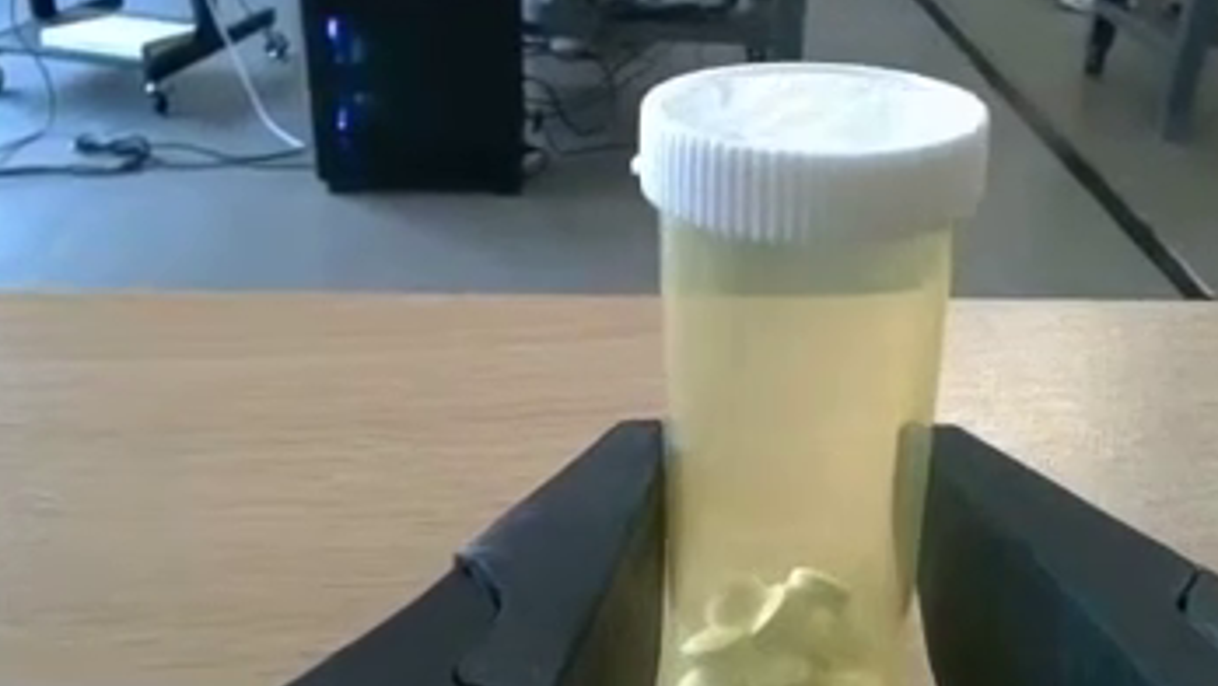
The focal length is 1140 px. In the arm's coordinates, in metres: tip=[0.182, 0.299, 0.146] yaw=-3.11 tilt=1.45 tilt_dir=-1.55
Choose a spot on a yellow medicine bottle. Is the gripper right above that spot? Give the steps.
Yellow medicine bottle: at (799, 344)
Where the gripper would land: (808, 480)
Offset right in the picture ≈ -0.004 m
Offset up in the picture ≈ -0.014 m (as if seen from straight overhead; perspective puts the point's pixel above the landing spot)
Picture right, in the arm's axes = (cos(yaw), sin(yaw)) = (cos(-3.11), sin(-3.11)) = (-1.000, -0.032)
Picture up, in the arm's axes = (-sin(yaw), cos(yaw)) = (0.032, -1.000)
Move = offset right × picture right + offset up × picture up = -0.004 × (-1.000, -0.032) + (-0.014) × (0.032, -1.000) = (0.004, 0.014) m
New position = tip + move = (0.182, 0.299) + (0.004, 0.014) = (0.186, 0.313) m
Length of the move = √(0.004² + 0.014²) = 0.015 m
Lined up (within 0.02 m)? 0.015 < 0.02, so yes
